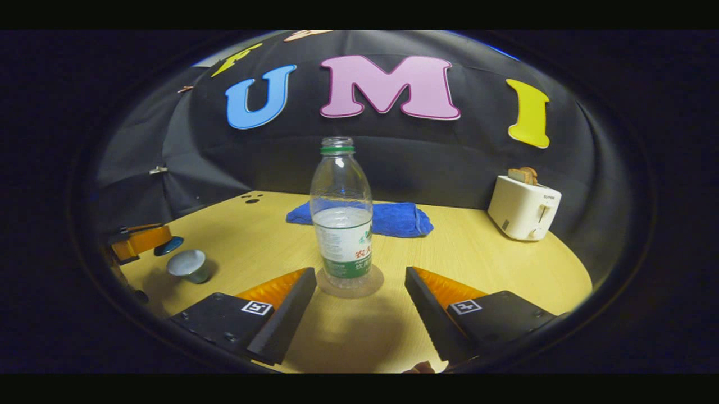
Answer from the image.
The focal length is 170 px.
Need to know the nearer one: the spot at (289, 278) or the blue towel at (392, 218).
spot at (289, 278)
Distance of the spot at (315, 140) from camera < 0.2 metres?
No.
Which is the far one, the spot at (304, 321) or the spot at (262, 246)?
spot at (262, 246)
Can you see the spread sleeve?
No.
